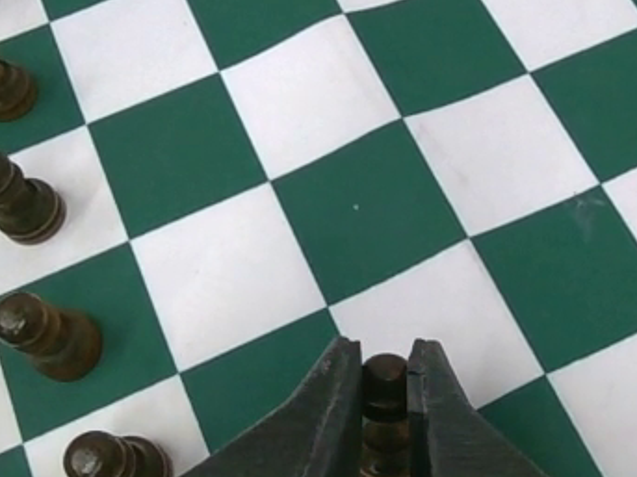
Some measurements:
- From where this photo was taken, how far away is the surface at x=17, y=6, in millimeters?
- 240 mm
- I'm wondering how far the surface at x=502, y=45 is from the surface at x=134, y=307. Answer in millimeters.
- 117 mm
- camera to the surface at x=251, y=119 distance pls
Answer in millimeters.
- 214 mm
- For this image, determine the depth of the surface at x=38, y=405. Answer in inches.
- 7.5 in
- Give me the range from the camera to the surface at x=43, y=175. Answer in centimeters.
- 21.5 cm
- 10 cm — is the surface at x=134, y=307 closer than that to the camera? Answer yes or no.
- No
